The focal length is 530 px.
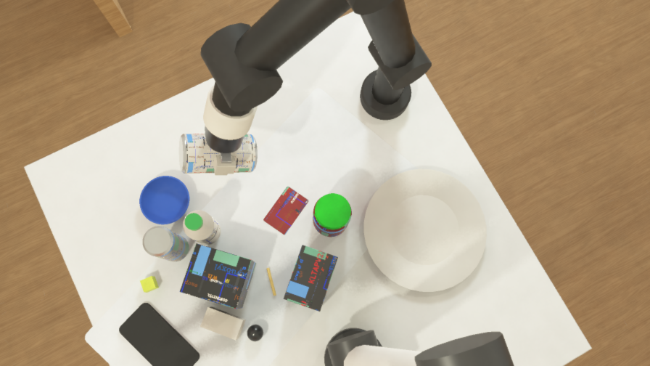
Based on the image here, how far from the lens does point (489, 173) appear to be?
209.2 cm

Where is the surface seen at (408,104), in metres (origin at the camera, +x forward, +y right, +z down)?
(1.134, 0.178, -0.167)

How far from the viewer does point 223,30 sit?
2.269 ft

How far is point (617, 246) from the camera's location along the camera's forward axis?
80.54 inches

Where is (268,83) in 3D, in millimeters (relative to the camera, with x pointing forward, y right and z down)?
(701, -75, -131)

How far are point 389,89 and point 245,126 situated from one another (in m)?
0.34

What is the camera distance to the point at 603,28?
2.25 m

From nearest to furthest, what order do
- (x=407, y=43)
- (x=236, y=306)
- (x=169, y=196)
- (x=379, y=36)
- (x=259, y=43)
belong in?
(x=259, y=43) → (x=379, y=36) → (x=407, y=43) → (x=236, y=306) → (x=169, y=196)

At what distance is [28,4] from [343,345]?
2054 mm

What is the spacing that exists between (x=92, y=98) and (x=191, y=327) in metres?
1.41

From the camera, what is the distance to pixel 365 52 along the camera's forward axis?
1157mm

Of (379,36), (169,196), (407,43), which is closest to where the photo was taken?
(379,36)

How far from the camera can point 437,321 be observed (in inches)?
40.91

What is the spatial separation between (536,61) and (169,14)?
1524 mm

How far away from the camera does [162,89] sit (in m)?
2.12

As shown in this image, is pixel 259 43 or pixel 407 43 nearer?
pixel 259 43

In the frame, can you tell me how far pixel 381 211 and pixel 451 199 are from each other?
0.481 feet

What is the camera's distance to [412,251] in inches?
41.81

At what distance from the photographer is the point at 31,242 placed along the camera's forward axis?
6.492 feet

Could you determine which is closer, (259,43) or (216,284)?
(259,43)

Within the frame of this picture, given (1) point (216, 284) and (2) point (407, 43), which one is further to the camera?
(1) point (216, 284)

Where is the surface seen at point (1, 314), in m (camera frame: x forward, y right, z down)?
(1.921, -1.164, 0.471)

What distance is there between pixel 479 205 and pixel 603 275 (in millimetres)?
1238
